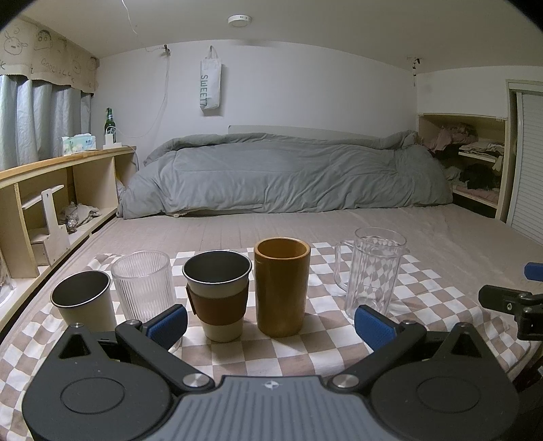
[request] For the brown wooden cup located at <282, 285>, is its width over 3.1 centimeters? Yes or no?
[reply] Yes.
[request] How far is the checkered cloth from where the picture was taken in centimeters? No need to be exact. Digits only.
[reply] 31
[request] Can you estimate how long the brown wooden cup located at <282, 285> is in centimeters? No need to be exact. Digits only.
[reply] 13
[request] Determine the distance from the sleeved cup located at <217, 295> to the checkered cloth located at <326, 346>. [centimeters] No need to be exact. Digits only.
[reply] 16
